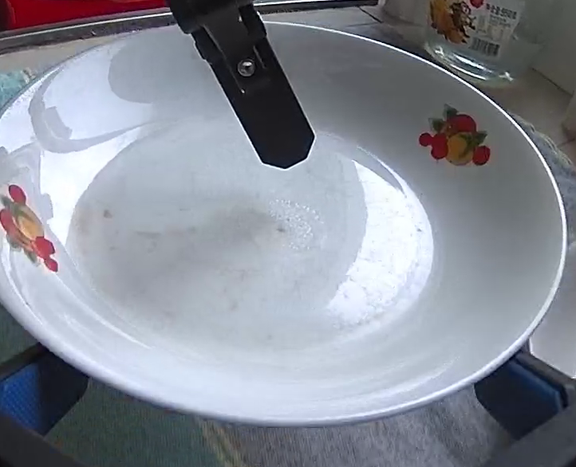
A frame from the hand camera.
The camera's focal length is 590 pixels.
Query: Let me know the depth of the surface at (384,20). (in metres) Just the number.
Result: 0.53
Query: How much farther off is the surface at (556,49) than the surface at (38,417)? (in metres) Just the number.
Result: 0.38
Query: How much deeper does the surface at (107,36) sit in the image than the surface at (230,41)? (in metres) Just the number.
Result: 0.27
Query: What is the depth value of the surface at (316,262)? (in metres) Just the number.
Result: 0.17
